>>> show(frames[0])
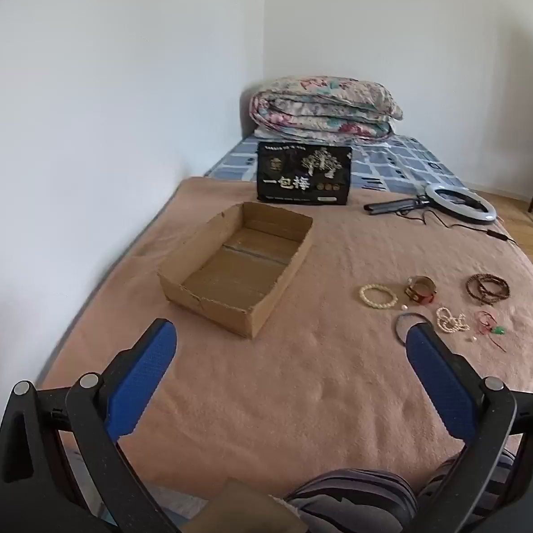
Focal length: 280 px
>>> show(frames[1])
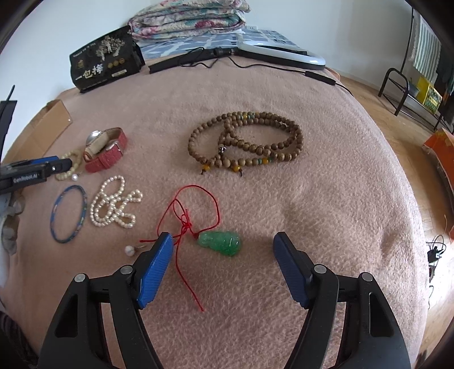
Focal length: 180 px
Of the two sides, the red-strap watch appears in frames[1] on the left.
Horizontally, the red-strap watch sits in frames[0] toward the right.
